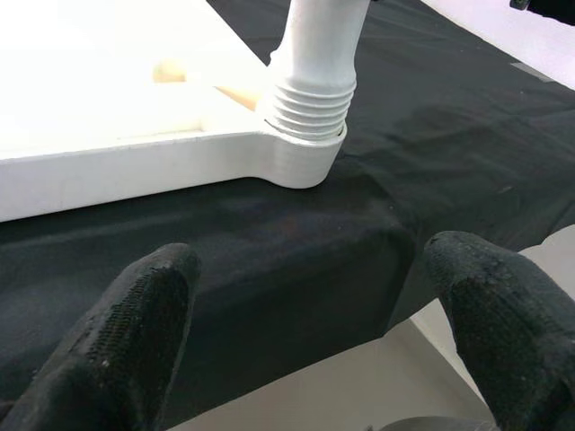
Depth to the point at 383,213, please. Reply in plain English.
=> Estimated at 23.1 cm.
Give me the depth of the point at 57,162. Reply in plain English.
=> Around 15.6 cm.
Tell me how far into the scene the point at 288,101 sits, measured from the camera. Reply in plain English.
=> Looks like 20.2 cm.
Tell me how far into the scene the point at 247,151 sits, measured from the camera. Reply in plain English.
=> Somewhere near 20.6 cm.
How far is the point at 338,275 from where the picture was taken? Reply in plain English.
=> Approximately 20.4 cm.
